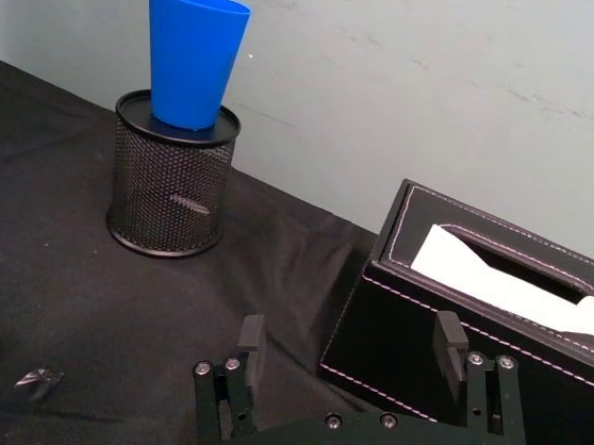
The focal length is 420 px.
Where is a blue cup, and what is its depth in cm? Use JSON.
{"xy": [197, 27], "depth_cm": 24.2}
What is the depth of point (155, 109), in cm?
28.1
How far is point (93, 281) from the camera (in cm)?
26.9
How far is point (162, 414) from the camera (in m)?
0.211
